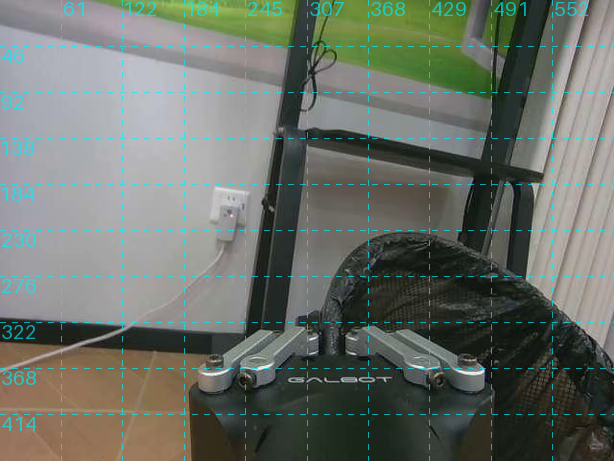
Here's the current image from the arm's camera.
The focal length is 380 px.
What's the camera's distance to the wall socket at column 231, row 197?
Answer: 90.0 centimeters.
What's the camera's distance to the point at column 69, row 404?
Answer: 70.9 centimeters.
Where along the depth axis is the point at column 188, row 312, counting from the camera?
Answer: 94.4 centimeters.
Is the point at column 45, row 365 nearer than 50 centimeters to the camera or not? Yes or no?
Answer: No.
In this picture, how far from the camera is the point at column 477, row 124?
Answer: 100.1 centimeters.
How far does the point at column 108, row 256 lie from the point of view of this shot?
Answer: 87.8 centimeters.
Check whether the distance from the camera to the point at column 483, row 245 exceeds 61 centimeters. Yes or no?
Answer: Yes.
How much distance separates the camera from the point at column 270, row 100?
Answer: 87.9 centimeters.
